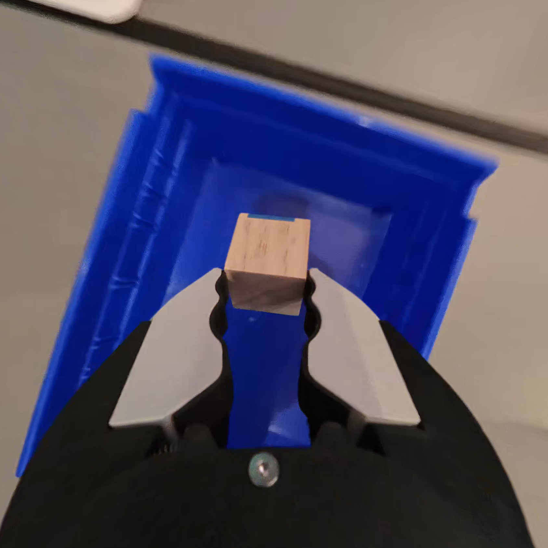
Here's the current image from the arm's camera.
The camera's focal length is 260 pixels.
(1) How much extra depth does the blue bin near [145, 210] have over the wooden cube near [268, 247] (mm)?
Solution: 65
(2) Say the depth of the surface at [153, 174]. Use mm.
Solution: 188
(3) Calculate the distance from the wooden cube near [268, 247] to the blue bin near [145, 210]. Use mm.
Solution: 117
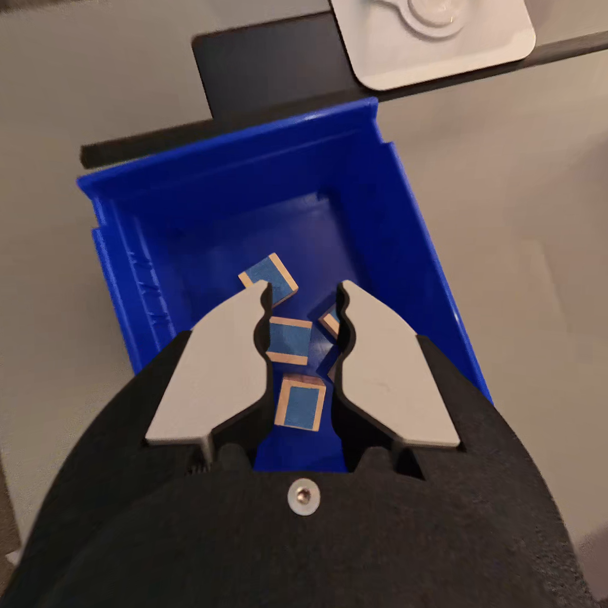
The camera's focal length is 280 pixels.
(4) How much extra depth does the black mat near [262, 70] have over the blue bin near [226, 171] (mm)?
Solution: 84
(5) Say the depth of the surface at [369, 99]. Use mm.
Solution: 196
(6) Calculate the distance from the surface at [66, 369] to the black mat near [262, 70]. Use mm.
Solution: 365
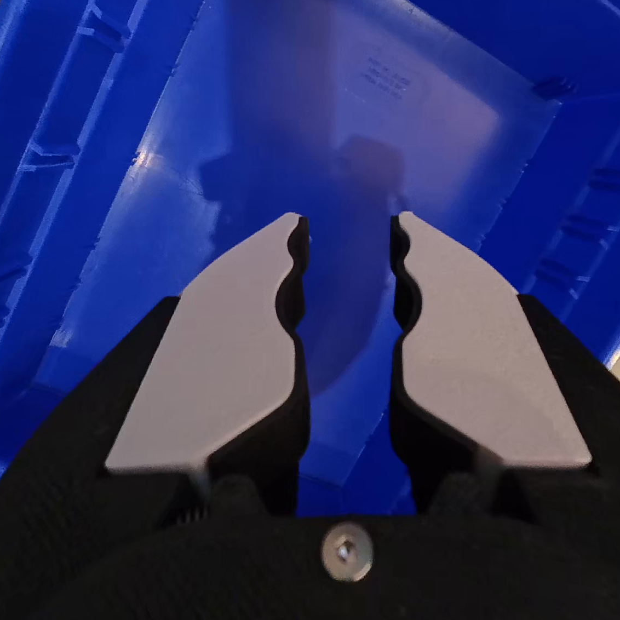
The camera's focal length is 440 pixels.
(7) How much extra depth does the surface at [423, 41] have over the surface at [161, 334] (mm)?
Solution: 108
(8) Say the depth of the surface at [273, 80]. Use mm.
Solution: 203
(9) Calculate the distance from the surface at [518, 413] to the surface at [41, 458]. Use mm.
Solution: 72
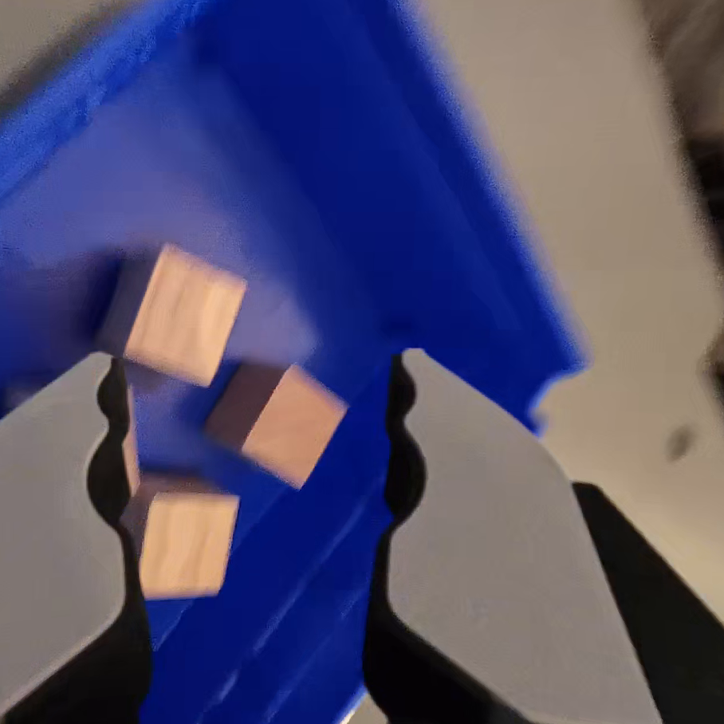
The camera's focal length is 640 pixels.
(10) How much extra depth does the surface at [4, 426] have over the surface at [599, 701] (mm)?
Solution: 29
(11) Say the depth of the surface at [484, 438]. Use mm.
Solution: 106
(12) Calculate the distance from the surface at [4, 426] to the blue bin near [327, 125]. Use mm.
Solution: 202
